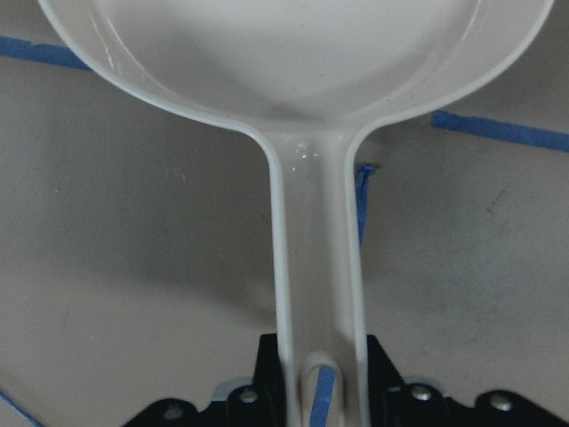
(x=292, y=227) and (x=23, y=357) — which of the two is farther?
(x=23, y=357)

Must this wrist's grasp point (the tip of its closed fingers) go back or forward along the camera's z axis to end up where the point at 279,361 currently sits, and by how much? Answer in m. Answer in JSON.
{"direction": "back", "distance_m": 0.023}

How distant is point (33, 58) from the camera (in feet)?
0.703

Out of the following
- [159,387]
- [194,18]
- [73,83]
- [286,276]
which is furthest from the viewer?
[159,387]

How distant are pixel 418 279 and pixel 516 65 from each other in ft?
0.421

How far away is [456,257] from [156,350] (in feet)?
0.587

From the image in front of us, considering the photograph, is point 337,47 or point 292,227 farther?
point 337,47

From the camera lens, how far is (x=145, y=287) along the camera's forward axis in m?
0.231

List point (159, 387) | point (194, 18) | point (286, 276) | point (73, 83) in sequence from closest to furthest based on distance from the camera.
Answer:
point (286, 276) → point (194, 18) → point (73, 83) → point (159, 387)

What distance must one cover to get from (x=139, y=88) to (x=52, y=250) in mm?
115

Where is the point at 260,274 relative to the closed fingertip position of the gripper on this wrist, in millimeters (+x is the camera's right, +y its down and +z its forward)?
(-27, -24, 71)

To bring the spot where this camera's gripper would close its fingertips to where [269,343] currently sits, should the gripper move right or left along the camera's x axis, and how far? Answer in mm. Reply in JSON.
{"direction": "left", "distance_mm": 19}

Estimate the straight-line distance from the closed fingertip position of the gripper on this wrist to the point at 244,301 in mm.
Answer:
82

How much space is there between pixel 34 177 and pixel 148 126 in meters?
0.068

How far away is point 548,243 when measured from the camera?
0.234m

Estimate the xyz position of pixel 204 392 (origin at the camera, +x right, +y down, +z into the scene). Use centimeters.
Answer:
(-4.8, 10.3, 23.9)

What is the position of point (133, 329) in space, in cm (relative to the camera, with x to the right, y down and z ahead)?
(-8.7, 6.5, 23.3)

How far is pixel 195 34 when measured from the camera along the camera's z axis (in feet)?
0.639

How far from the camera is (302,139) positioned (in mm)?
151

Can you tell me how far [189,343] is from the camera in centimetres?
23.5

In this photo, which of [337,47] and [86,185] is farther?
[86,185]

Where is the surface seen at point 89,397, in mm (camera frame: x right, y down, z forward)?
(-114, 105, 237)

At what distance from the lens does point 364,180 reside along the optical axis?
0.226 metres

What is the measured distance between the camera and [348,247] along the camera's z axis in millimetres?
140

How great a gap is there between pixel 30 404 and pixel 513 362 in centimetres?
28.3

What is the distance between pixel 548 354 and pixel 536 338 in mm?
13

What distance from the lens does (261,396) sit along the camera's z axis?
112mm
